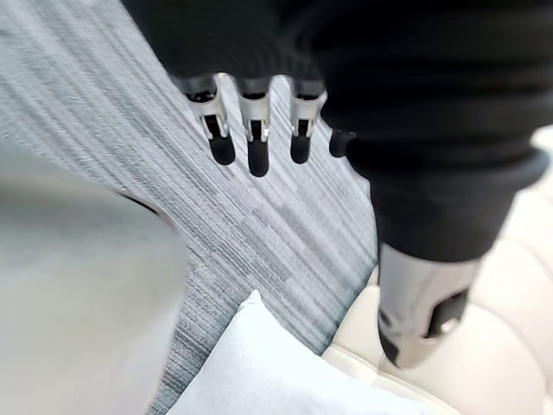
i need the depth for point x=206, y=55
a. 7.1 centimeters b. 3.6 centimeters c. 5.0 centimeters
a.
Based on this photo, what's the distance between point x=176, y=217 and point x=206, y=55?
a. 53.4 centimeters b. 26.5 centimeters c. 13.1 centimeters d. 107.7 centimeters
a.
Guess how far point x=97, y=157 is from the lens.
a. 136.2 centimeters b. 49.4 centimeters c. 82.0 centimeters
b.
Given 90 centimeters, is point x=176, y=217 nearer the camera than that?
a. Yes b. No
a.
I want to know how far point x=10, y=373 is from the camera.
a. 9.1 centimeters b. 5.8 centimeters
a.
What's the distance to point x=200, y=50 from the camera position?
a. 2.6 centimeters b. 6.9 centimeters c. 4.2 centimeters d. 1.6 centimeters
b.
